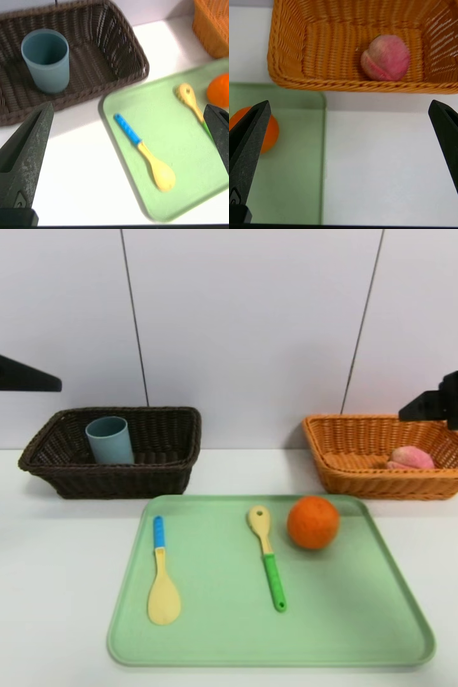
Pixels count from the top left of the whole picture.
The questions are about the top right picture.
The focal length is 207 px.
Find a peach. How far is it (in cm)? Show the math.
Location: (385, 57)
Opposite edges: (360, 57), (410, 57)
Span in pixels = 410 - 360 = 50 px
True span ≈ 7.5 cm
Distance = focal length * true span / span in pixels = 207 * 7.5 / 50 = 31.1 cm
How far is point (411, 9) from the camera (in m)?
0.366
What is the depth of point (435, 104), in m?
0.112
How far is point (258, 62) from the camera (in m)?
0.384
